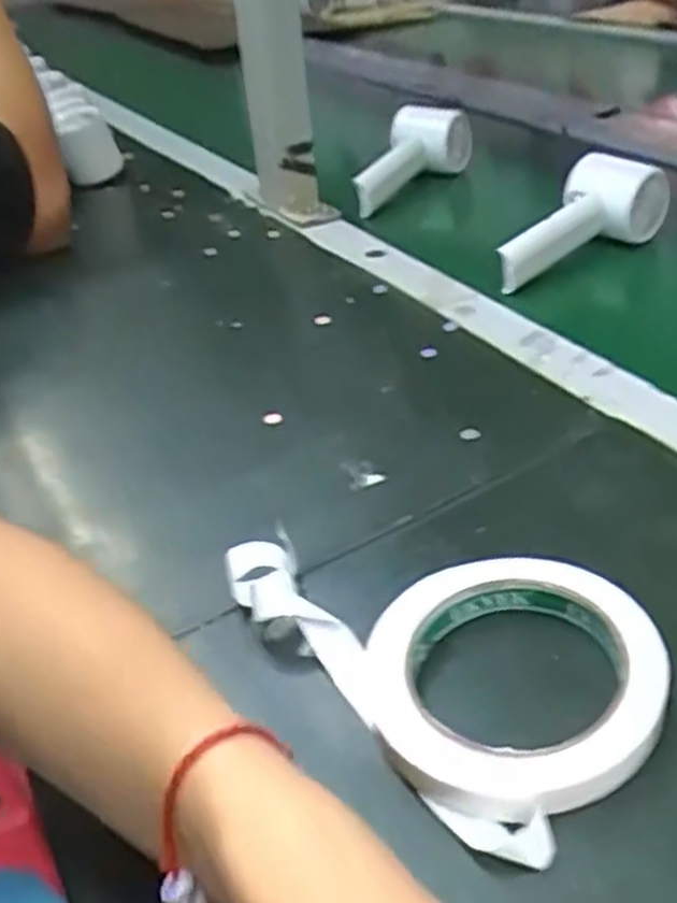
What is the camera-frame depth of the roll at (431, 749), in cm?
32.8
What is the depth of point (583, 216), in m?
0.596
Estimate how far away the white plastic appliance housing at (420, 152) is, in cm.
80.9
